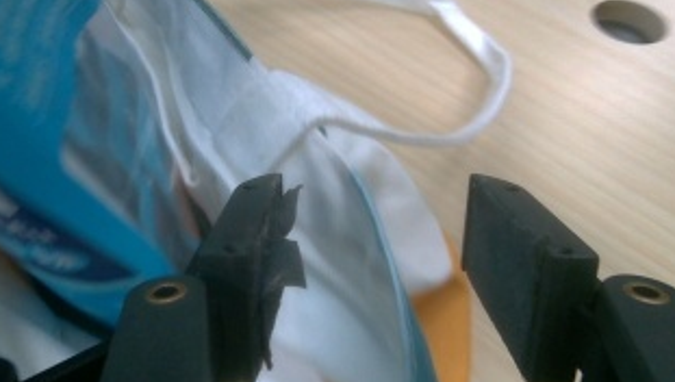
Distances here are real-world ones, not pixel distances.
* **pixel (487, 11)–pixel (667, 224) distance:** 6.7 inches
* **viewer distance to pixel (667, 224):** 9.1 inches
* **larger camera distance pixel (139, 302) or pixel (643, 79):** Pixel (643, 79)
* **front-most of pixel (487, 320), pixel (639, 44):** Pixel (487, 320)
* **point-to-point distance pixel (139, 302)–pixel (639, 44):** 13.2 inches
